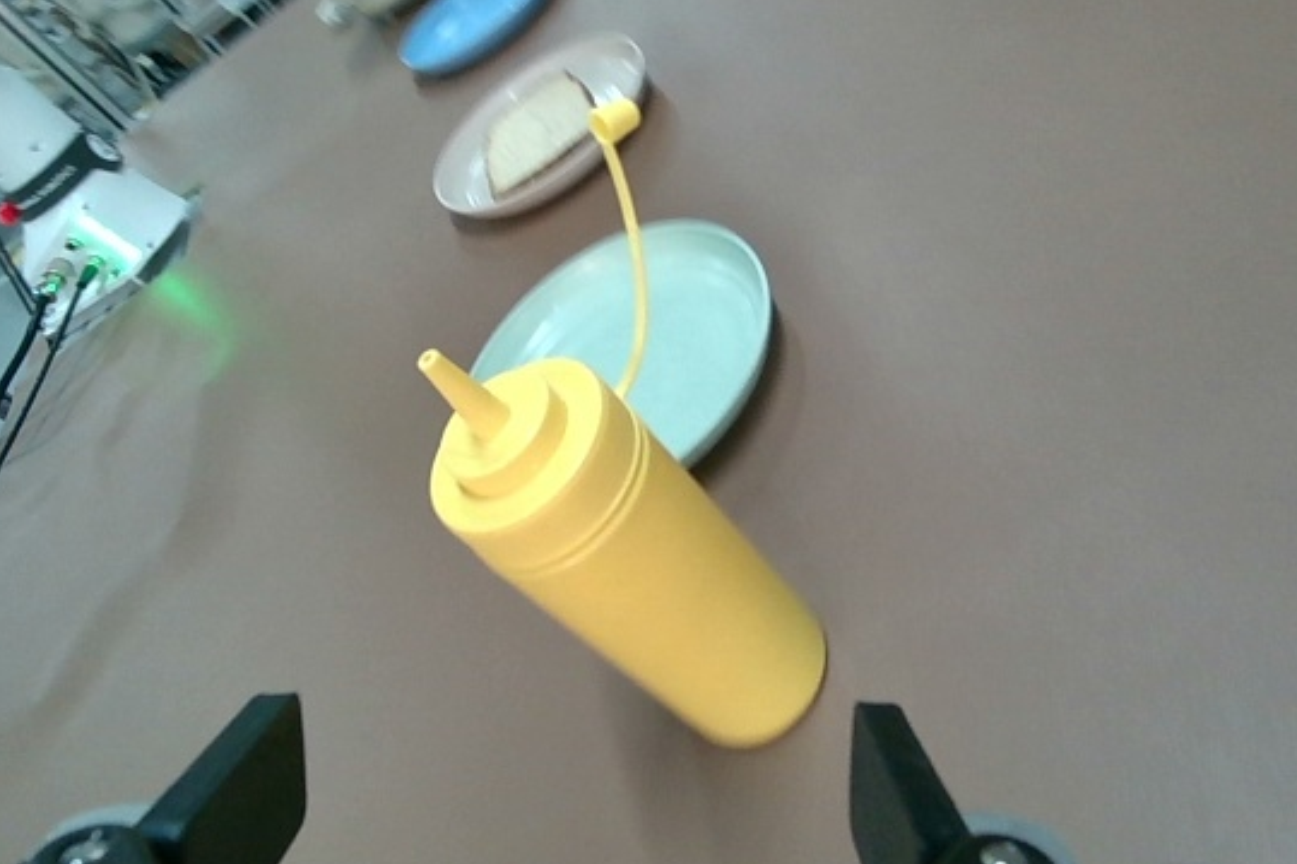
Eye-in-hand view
(1) Do you know how wide the yellow plastic squeeze bottle at <554, 482> is?
Solution: Probably around 5.8 cm.
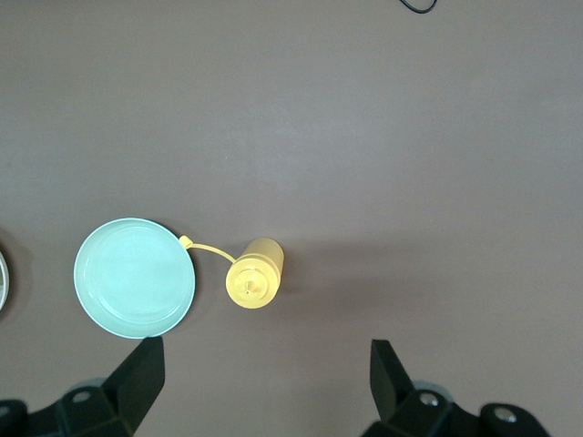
(2) Do you know how wide the plate at <134, 270> is?
Solution: Probably around 19.6 cm.
